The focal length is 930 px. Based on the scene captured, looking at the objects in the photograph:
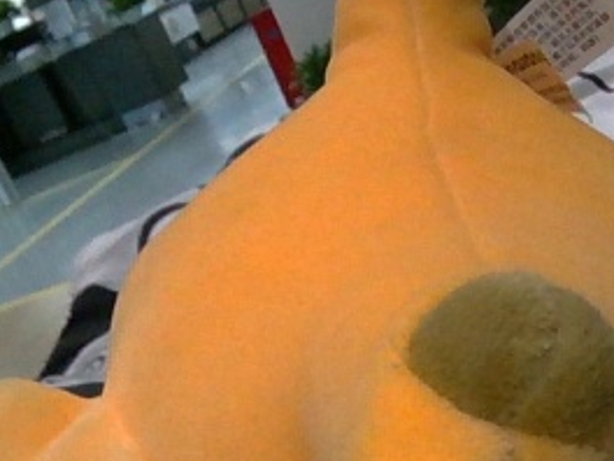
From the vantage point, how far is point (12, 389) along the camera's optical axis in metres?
0.16

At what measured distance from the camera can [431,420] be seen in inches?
2.67

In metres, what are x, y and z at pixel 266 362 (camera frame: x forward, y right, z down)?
(0.113, -0.005, 0.016)

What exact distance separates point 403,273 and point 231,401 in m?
0.03

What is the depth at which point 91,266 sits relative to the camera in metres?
0.95

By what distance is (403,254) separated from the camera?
11.3 cm

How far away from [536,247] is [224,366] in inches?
1.65

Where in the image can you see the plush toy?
(433, 301)

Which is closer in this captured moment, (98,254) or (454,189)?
(454,189)

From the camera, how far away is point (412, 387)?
0.07 metres

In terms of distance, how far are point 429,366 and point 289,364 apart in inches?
1.67

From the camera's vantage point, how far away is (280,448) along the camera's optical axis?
10.5 cm

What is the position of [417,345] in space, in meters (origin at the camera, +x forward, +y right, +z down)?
(0.071, 0.009, 0.009)

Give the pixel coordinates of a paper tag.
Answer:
(563,19)

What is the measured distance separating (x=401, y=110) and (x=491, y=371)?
83 millimetres

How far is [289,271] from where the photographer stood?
0.397 ft

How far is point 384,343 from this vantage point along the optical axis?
7.7 cm
